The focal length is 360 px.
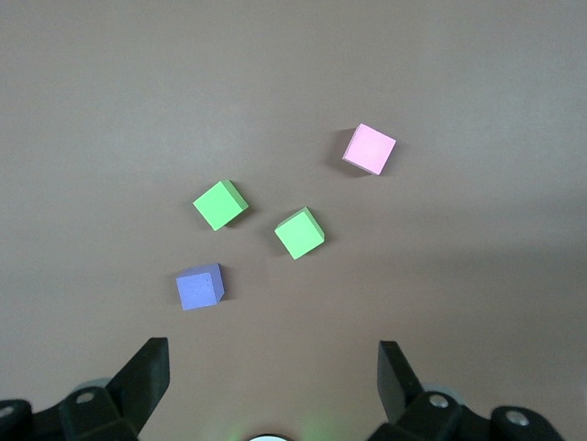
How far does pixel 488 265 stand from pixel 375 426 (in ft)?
1.266

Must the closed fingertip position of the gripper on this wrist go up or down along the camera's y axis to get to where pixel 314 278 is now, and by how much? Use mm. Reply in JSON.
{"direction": "down", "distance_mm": 38}

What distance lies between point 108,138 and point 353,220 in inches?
18.18

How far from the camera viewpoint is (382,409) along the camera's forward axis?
0.700 metres

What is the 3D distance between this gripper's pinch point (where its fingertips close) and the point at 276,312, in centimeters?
52.1

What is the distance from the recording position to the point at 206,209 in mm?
586

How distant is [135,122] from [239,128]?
0.611 feet

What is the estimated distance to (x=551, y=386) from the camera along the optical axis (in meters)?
0.680

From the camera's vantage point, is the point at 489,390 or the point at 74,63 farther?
the point at 489,390

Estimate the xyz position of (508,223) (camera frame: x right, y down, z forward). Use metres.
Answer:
(0.381, -0.001, 0.634)

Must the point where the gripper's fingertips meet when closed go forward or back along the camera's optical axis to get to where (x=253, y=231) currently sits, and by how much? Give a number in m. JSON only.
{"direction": "forward", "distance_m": 0.487}

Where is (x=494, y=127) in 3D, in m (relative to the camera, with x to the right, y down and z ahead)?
(0.343, -0.168, 0.609)

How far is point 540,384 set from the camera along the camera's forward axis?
0.681 m

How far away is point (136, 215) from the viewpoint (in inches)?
25.66

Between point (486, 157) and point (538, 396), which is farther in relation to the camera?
point (538, 396)

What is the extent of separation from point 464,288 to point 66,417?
676mm

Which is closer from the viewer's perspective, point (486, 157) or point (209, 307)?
point (486, 157)

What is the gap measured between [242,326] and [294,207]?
25.1 centimetres

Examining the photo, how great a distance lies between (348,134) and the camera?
0.619m

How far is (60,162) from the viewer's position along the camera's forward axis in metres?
0.639

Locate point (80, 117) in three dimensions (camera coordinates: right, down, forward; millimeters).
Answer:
(-384, -190, 626)

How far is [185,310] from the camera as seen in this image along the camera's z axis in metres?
0.679

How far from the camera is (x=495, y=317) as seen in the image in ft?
2.174

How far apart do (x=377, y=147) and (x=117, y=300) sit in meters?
0.555

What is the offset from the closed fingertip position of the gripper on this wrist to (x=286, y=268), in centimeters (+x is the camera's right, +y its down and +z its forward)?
(-0.8, 2.0, 49.6)
